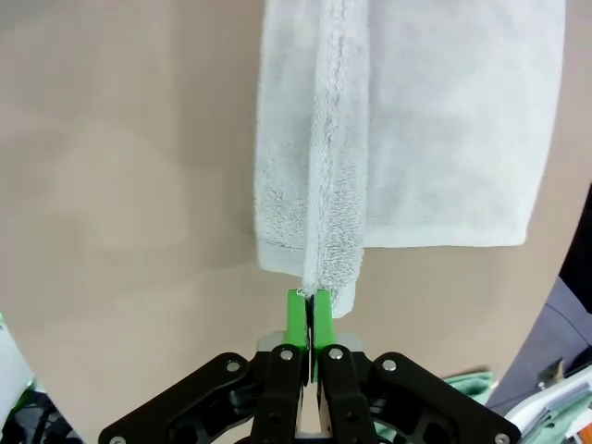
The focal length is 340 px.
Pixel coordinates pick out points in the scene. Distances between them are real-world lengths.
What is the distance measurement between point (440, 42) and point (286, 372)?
0.682 feet

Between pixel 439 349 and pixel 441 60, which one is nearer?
pixel 441 60

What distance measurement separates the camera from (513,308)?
306 mm

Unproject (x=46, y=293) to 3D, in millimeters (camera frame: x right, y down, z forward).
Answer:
(-215, 56, 227)

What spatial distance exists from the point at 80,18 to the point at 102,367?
300mm

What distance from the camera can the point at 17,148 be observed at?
172mm

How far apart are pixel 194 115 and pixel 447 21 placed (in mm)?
172

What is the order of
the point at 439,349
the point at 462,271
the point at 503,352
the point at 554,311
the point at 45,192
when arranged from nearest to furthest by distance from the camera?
1. the point at 45,192
2. the point at 462,271
3. the point at 439,349
4. the point at 503,352
5. the point at 554,311

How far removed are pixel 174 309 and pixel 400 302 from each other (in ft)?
0.608

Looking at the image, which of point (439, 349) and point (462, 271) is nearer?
point (462, 271)

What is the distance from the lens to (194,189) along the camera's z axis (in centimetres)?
20.6

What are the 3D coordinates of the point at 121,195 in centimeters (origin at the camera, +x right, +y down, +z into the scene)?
(-11.7, -2.2, 20.1)

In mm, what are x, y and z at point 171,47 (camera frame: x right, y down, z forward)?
(-73, -105, 165)

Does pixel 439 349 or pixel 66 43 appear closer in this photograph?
pixel 66 43

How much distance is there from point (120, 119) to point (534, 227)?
34.5 centimetres

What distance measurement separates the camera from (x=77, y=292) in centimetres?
23.0

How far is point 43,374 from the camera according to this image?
0.890 ft

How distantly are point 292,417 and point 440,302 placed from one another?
0.787 feet

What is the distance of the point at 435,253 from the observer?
25.4cm

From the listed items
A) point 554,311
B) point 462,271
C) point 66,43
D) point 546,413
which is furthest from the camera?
point 554,311

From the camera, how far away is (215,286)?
24.1 cm

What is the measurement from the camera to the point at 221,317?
10.04 inches

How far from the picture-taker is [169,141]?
190 millimetres
